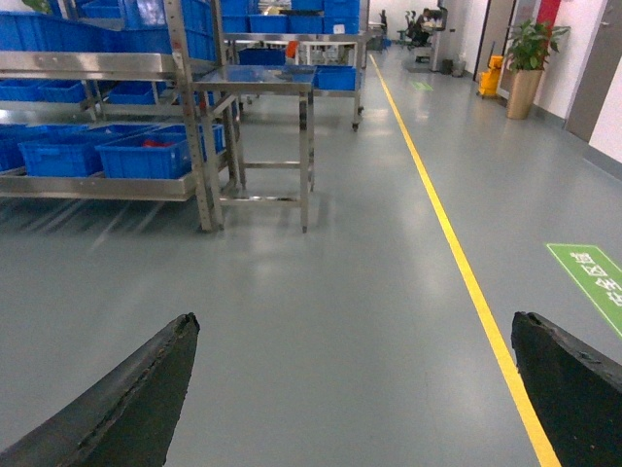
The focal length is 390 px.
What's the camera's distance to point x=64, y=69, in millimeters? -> 1599mm
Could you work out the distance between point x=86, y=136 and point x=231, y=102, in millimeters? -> 858mm
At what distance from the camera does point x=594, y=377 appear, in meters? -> 0.077m
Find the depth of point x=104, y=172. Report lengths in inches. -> 77.6in
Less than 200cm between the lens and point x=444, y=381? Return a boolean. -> true
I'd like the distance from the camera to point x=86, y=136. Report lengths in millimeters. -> 2250mm
